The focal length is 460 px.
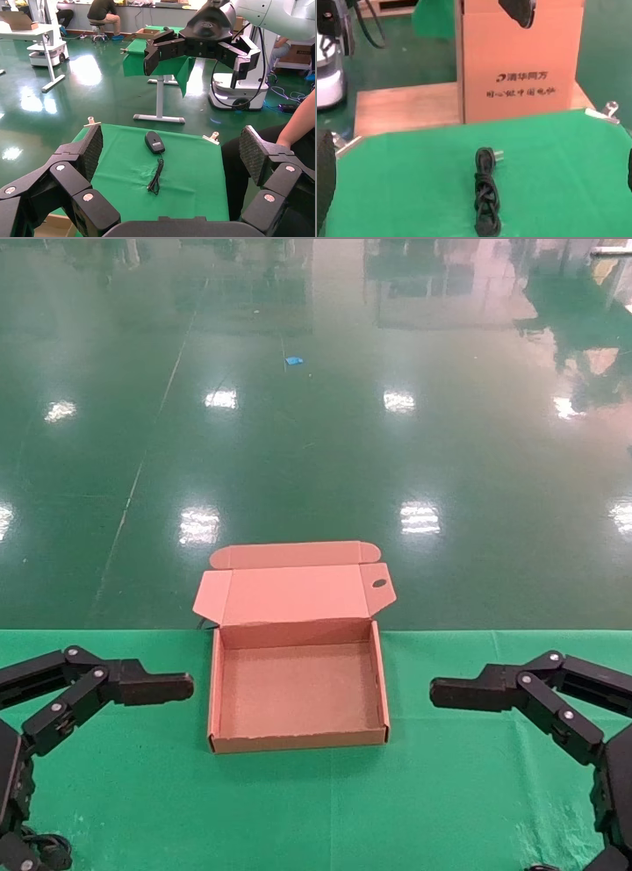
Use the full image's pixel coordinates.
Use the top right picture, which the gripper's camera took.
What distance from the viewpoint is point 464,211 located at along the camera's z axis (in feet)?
2.51

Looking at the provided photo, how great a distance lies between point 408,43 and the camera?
8.370ft

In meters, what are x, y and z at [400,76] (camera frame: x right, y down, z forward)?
(-0.365, -0.202, 2.249)

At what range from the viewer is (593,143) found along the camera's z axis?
3.001ft

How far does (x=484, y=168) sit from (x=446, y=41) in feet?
5.98

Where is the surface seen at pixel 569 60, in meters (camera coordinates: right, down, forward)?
(0.300, -0.184, 1.477)

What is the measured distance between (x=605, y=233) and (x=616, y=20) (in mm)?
2072

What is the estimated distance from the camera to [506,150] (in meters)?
0.90

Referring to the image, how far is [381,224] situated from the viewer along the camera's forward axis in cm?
74.2

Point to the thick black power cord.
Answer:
[487,191]

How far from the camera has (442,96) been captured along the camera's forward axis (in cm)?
205.0

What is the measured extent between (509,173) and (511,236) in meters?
0.15

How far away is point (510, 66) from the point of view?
57.74 inches

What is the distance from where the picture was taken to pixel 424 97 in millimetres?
2047

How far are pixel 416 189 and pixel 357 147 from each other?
0.578 feet

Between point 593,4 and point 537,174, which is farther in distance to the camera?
point 593,4
